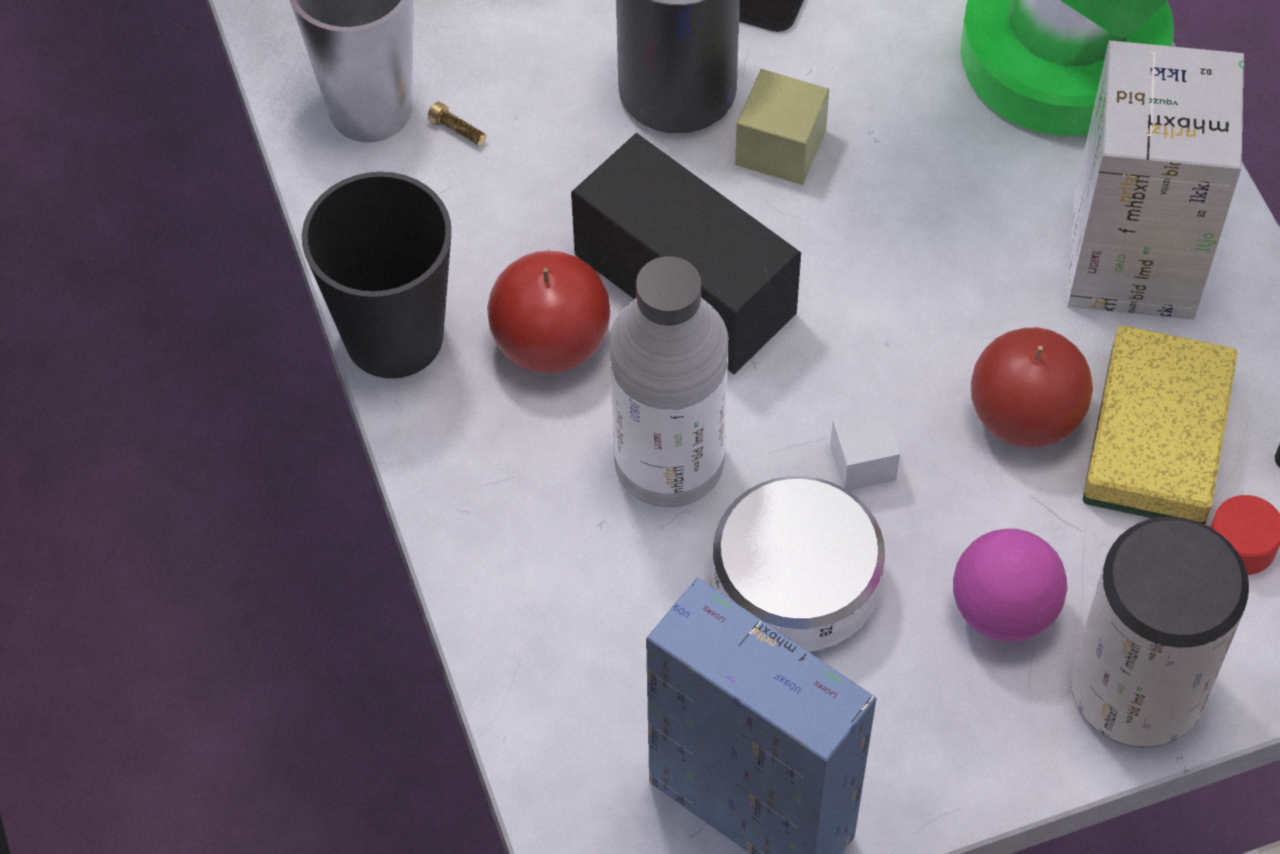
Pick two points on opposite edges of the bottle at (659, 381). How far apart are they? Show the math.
True size ≈ 5.5 cm
Opposite edges: (611, 381), (726, 381)
Size in pixels = 726 - 611 = 115 px
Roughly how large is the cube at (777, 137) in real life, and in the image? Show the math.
True size ≈ 5.3 cm
Opposite edges: (767, 173), (795, 79)
Size in pixels = √((795 - 767)² + (173 - 79)²) = 98 px
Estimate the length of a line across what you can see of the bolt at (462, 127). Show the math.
True size ≈ 3.6 cm
Opposite edges: (430, 108), (484, 141)
Size in pixels = √((484 - 430)² + (141 - 108)²) = 63 px
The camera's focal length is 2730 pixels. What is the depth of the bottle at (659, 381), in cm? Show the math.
Depth = focal length × true size / size in pixels = 2730 × 5.5 / 115 = 130.6 cm
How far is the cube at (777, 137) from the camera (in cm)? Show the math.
Depth = focal length × true size / size in pixels = 2730 × 5.3 / 98 = 147.6 cm
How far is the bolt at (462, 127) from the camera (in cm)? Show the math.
Depth = focal length × true size / size in pixels = 2730 × 3.6 / 63 = 156.0 cm
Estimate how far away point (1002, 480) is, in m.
1.397
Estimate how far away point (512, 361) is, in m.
1.435
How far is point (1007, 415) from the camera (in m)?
1.368
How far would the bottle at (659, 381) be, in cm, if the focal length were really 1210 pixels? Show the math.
Depth = focal length × true size / size in pixels = 1210 × 5.5 / 115 = 57.9 cm
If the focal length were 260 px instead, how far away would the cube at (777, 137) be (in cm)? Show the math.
Depth = focal length × true size / size in pixels = 260 × 5.3 / 98 = 14.1 cm
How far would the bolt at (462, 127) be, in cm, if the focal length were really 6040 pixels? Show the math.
Depth = focal length × true size / size in pixels = 6040 × 3.6 / 63 = 345.1 cm
